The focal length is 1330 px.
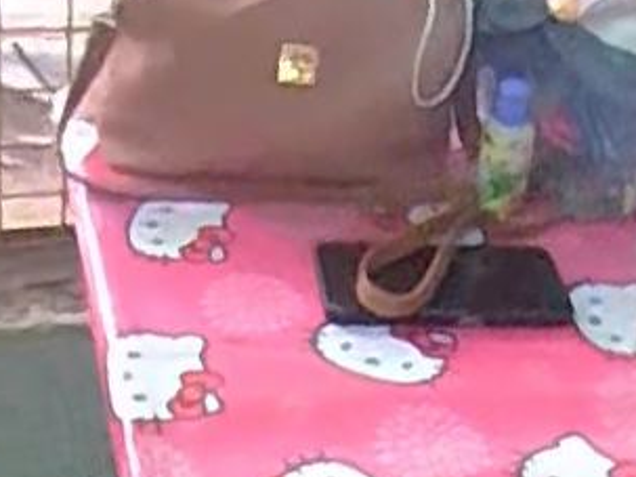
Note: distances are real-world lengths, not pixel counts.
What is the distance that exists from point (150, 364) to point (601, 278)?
324mm

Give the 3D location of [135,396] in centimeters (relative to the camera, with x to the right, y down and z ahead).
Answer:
(-10.7, 9.2, 77.3)

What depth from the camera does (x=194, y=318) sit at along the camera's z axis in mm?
821

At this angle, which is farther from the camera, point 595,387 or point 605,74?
point 605,74

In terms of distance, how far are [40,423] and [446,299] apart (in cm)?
45.0

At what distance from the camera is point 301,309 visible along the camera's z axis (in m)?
0.856

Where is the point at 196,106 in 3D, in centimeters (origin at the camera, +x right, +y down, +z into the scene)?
(-8.3, -9.0, 91.4)

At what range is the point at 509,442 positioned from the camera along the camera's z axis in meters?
0.784

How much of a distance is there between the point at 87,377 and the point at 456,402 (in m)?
0.457

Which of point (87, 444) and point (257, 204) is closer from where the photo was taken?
point (257, 204)

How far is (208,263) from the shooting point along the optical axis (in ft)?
2.907

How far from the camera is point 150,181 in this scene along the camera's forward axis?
94.5 cm

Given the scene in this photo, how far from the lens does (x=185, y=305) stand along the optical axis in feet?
2.727

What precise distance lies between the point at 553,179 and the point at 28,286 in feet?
1.499

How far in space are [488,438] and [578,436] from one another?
0.055 metres

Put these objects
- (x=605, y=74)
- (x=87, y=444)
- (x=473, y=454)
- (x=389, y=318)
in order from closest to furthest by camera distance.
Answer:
(x=473, y=454)
(x=389, y=318)
(x=605, y=74)
(x=87, y=444)

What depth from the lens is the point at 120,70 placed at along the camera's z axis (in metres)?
0.914

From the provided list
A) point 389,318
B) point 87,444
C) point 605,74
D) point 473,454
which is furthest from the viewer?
point 87,444

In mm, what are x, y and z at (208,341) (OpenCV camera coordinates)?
(-67, 63, 811)

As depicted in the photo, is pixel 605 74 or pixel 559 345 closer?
pixel 559 345

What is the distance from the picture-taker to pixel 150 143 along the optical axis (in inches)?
37.26

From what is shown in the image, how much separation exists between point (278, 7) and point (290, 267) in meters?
0.180

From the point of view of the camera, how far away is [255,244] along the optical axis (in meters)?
0.907
